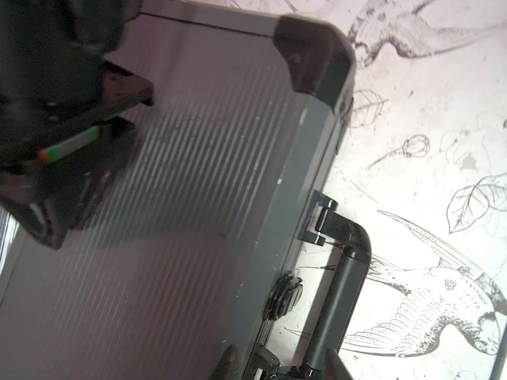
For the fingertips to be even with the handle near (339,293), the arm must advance nine centimetres.
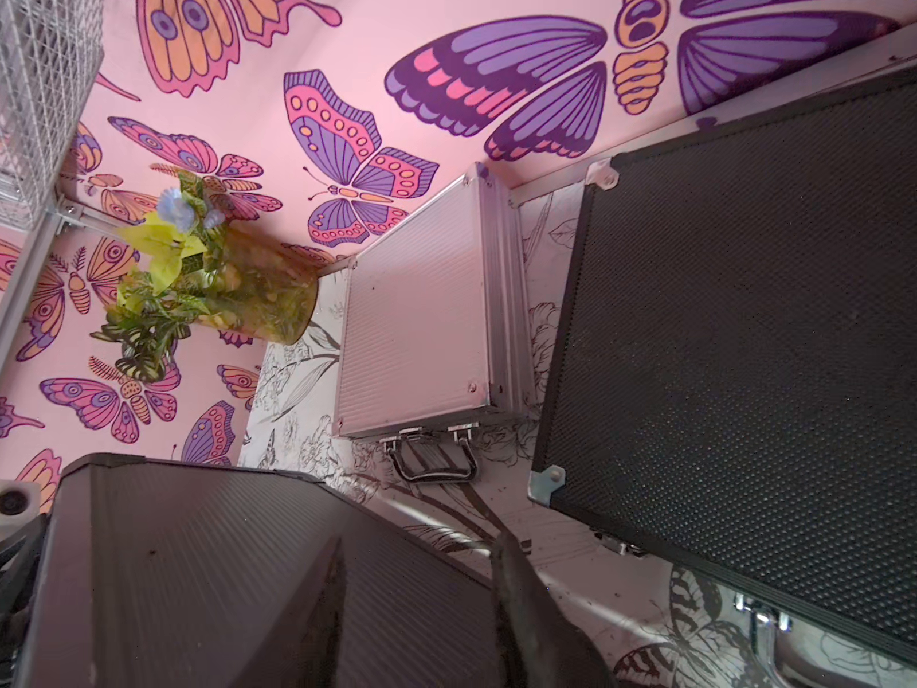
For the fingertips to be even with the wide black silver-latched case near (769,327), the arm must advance nine centimetres.
